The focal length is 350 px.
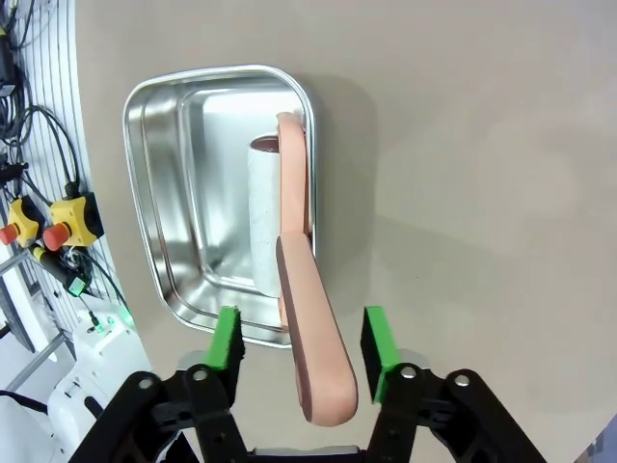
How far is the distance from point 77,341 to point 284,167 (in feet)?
2.199

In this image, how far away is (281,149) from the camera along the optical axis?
18.0 centimetres

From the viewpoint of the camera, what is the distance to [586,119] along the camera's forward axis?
0.541ft

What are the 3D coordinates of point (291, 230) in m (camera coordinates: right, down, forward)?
(-0.010, -0.004, 0.190)

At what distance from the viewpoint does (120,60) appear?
236 millimetres

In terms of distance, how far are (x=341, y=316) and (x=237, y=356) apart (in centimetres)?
17.3

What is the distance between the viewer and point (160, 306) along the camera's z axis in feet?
1.136

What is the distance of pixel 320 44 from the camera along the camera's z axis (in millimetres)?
197

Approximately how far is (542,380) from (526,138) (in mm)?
225

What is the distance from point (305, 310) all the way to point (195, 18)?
21.4 cm

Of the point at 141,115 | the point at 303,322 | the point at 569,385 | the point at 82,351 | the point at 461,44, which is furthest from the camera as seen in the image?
the point at 82,351

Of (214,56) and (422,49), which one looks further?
(214,56)

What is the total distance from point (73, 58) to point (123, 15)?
0.305m

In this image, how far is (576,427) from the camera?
273 mm

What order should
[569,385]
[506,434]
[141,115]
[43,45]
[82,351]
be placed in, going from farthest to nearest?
1. [82,351]
2. [43,45]
3. [569,385]
4. [141,115]
5. [506,434]

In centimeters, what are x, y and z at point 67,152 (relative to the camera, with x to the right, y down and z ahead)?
(-41.5, -14.6, 48.7)

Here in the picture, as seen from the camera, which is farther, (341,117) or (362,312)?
(362,312)

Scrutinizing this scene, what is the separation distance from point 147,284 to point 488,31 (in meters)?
0.368

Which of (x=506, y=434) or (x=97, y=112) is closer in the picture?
(x=506, y=434)

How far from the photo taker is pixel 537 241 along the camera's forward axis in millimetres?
211

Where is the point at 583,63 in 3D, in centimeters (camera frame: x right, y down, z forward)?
(17.2, -10.9, 15.0)

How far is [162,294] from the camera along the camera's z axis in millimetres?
251

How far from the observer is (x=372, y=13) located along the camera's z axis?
17.9cm
